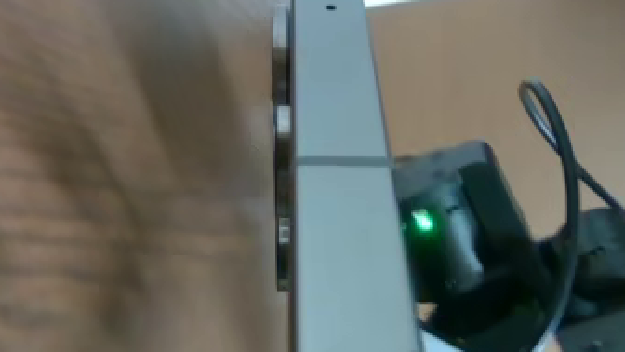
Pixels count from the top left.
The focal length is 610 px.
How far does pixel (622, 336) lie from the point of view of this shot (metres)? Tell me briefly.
It's roughly 0.274 m from the lens.
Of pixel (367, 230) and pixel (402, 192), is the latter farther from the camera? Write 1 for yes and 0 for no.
1
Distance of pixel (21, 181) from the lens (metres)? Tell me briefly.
Somewhere near 0.253 m.
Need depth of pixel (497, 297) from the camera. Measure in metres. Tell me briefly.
Around 0.294 m.
